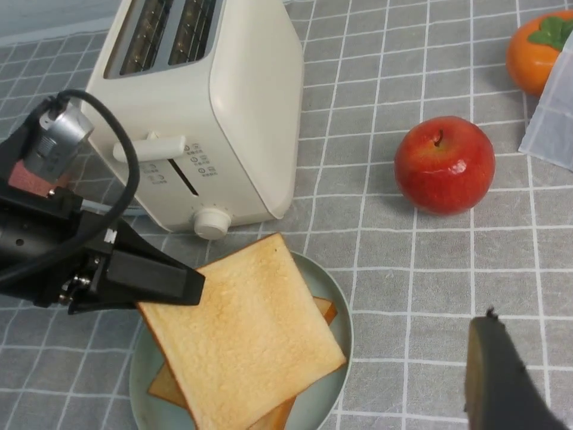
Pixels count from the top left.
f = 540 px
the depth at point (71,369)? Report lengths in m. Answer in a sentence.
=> The distance from the camera to point (71,369) is 0.502 meters.
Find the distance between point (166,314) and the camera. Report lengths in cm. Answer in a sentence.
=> The estimated depth of point (166,314) from the camera is 36.8 centimeters.
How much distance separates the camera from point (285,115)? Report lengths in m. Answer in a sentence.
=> Relative to the camera, point (285,115) sits at a depth of 0.501 meters.
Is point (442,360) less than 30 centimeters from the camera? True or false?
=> False.
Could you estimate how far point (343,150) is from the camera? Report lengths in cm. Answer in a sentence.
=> Point (343,150) appears at a camera distance of 54.4 centimeters.
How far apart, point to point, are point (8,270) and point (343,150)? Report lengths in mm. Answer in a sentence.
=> distance from point (8,270) to point (343,150) is roughly 346 millimeters
